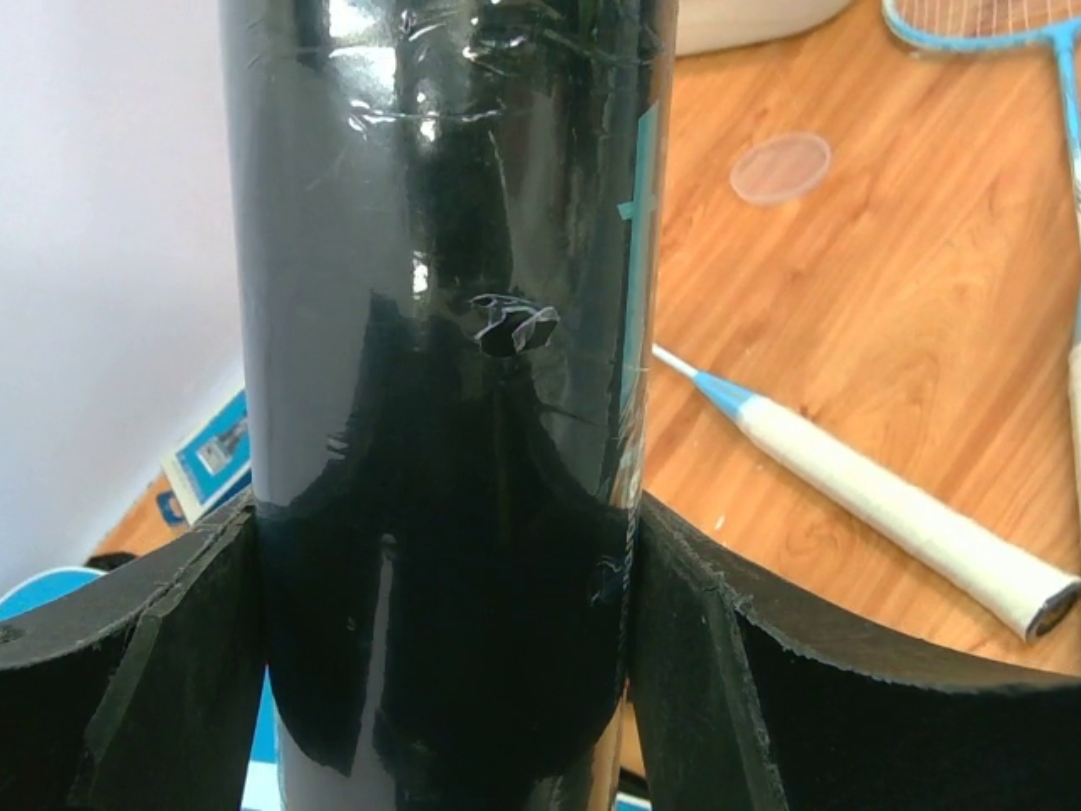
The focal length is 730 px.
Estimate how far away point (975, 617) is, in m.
0.30
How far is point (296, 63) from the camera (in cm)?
8.7
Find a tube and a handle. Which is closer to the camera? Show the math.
Tube: at (451, 122), depth: about 8.4 cm
Handle: at (1027, 592), depth: about 28.1 cm
Comparison: 8.4 < 28.1
Closer to the camera: tube
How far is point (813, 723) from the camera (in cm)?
6.6
